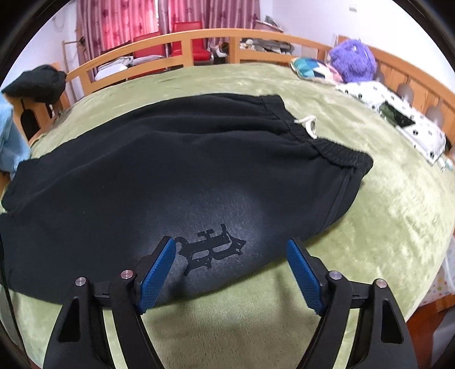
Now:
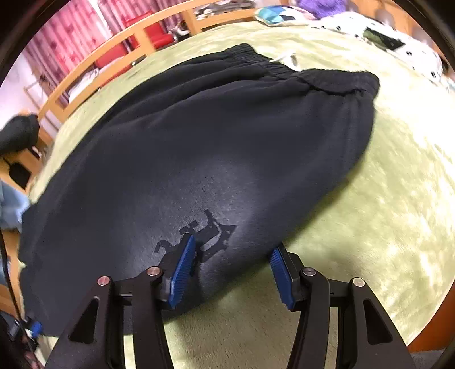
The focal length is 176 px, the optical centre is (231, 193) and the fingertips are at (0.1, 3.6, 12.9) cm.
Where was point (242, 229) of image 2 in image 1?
[253, 244]
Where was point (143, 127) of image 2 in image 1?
[184, 143]
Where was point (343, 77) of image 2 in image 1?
[346, 153]
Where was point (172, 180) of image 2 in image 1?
[202, 194]
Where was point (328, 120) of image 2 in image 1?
[324, 184]
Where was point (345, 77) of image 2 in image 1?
[347, 154]
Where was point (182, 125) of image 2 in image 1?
[218, 154]
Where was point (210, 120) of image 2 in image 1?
[239, 158]
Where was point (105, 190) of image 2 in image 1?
[136, 181]
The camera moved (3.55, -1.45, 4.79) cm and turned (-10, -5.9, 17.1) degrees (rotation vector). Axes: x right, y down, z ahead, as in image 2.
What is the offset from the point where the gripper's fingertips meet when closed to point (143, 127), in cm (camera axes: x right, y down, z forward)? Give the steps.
Same point in image 1: (184, 143)
Lens distortion: too large to triangulate
Depth ≈ 16.3 cm
Right of the camera ≈ -9.4 cm
Down from the camera ≈ -7.1 cm
From the fingertips = (right, down, depth) − fingertips = (-9.4, -7.1, 16.3) − (0.1, 3.6, 12.9) = (-9.5, -10.7, 3.4) cm
Between the fingers? no
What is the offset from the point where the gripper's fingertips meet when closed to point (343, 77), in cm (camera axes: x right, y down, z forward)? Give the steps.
Same point in image 1: (346, 153)
Lens distortion: too large to triangulate
Depth ≈ 14.2 cm
Right of the camera ≈ 13.3 cm
Down from the camera ≈ -13.8 cm
From the fingertips = (right, down, depth) − fingertips = (13.3, -13.8, 14.2) − (0.1, 3.6, 12.9) = (13.2, -17.4, 1.3) cm
Between the fingers? no
